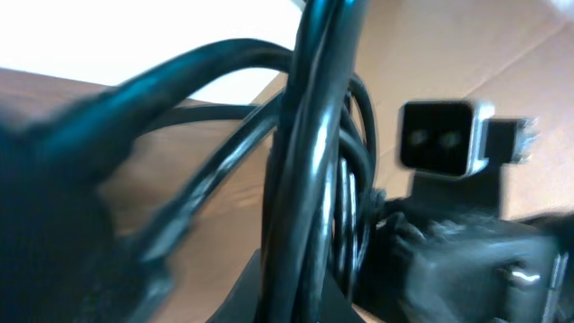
Query: Is it the case that the spot at pixel (458, 65) lies farther from the camera than the spot at pixel (365, 53)?
Result: no
Query: I'd like to know the distance between the spot at pixel (462, 81) and the spot at pixel (365, 53).
Result: approx 10.2 inches
Query: Distance of the spot at pixel (107, 40) from the lens?
Result: Maybe 21.6 inches.
Query: Estimate the true distance between the spot at pixel (167, 131) and the spot at pixel (493, 71).
Result: Around 29.7 inches, point to point.
